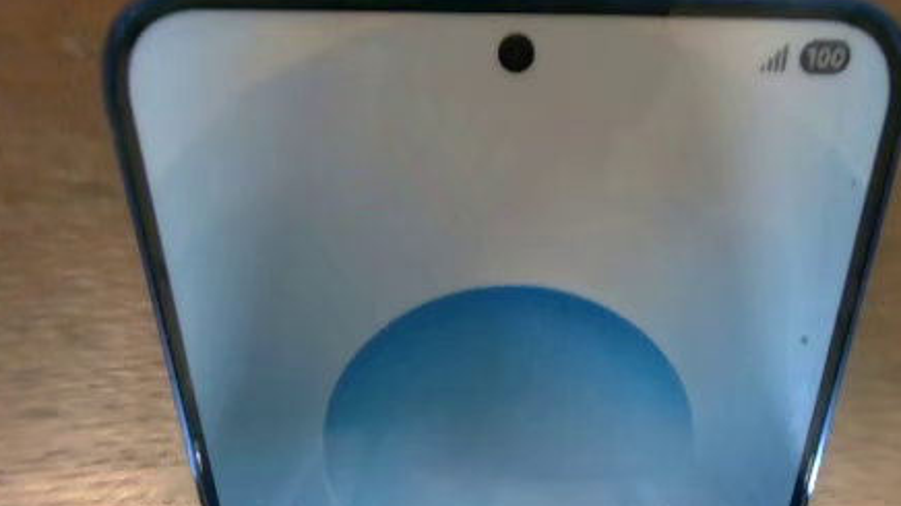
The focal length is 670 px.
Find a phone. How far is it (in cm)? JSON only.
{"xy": [509, 199], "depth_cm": 6.8}
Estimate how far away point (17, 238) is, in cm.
8.8
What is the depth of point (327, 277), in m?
0.071
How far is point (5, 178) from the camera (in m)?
0.084
